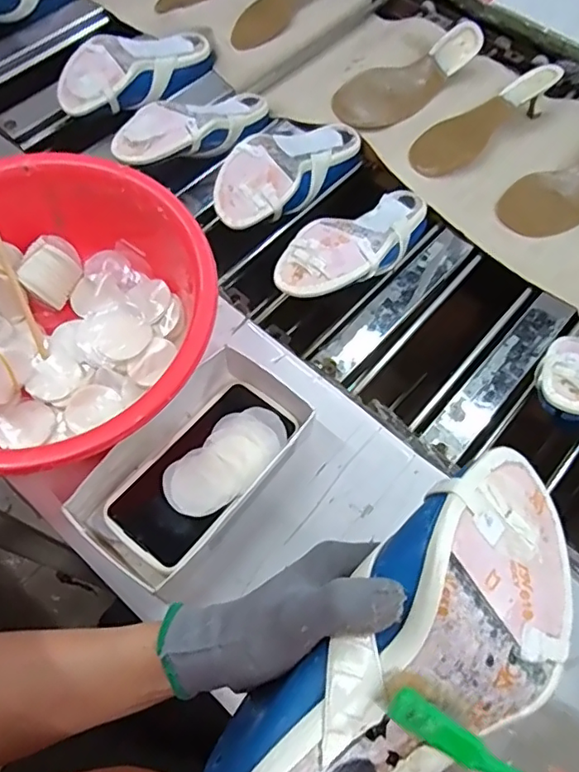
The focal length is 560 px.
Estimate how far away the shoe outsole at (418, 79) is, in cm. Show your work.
Endpoints: (333, 113), (483, 36)
Real size ≈ 22.6 cm
Size in the image = √((483 - 333)² + (113 - 36)²) = 169 px
Distance from the camera = focal length · real size / size in the image = 560 · 22.6 / 169 = 74.9 cm
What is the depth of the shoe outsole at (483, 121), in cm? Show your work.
Endpoints: (410, 164), (562, 75)
Real size ≈ 22.9 cm
Size in the image = √((562 - 410)² + (164 - 75)²) = 176 px
Distance from the camera = focal length · real size / size in the image = 560 · 22.9 / 176 = 72.9 cm
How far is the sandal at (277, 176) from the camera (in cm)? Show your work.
Endpoints: (212, 194), (360, 145)
Real size ≈ 18.3 cm
Size in the image = √((360 - 212)² + (194 - 145)²) = 156 px
Distance from the camera = focal length · real size / size in the image = 560 · 18.3 / 156 = 65.7 cm
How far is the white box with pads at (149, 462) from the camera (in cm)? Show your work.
Endpoints: (268, 371), (108, 553)
Real size ≈ 20.2 cm
Size in the image = √((268 - 108)² + (553 - 371)²) = 242 px
Distance from the camera = focal length · real size / size in the image = 560 · 20.2 / 242 = 46.7 cm
